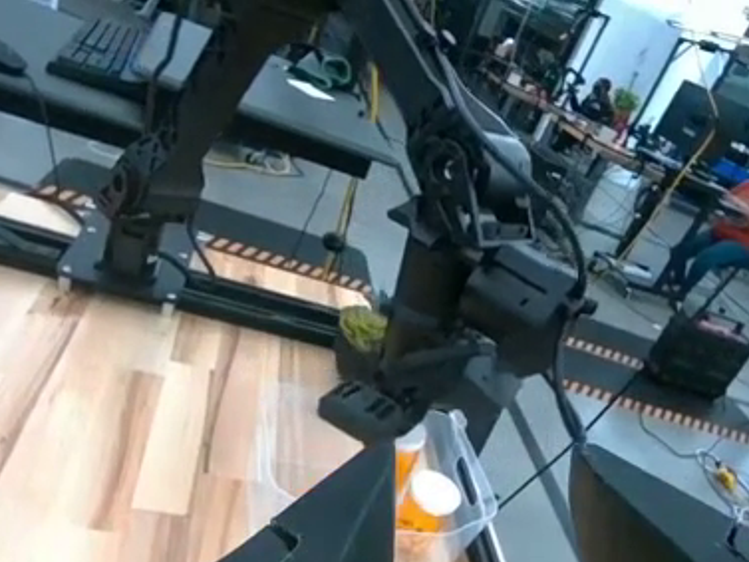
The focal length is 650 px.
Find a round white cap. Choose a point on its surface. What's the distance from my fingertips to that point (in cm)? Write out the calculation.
Where the fingertips would meet: pixel (492, 467), depth: about 10.9 cm
Round white cap: pixel (438, 493), depth: about 54.6 cm
Forward = object depth - fingertip depth = 54.6 - 10.9 = 43.7 cm
Right of the fingertips: about -0.4 cm
Down from the fingertips: about 9.6 cm
Distance = sqrt(forward^2 + right^2 + down^2) = sqrt(43.7^2 + (-0.4)^2 + 9.6^2) = 44.7 cm
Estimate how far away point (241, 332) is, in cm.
75.3
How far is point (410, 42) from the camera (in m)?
0.43
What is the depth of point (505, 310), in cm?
41.7
